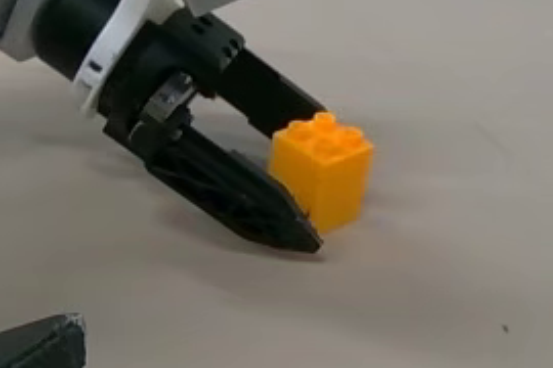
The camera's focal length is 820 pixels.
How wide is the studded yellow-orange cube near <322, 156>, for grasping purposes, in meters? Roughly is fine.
Just about 0.04 m.
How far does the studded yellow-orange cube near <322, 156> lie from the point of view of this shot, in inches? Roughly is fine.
The camera is 13 in from the studded yellow-orange cube near <322, 156>.
